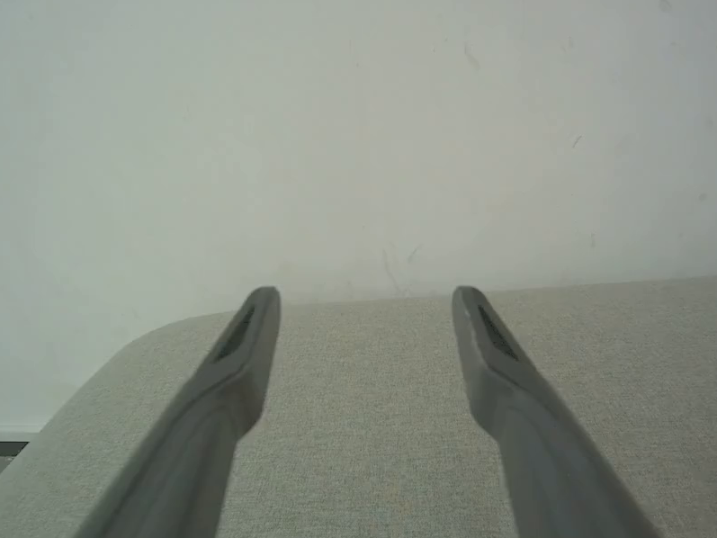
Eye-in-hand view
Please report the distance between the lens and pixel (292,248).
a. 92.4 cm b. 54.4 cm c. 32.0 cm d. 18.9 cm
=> b
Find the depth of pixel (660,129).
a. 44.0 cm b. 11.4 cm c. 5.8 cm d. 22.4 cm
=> a
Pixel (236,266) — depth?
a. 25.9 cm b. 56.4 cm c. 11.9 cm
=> b
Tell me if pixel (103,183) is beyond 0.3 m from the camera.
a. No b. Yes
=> b
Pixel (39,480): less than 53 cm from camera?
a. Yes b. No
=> a
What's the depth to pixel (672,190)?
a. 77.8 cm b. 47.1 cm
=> b
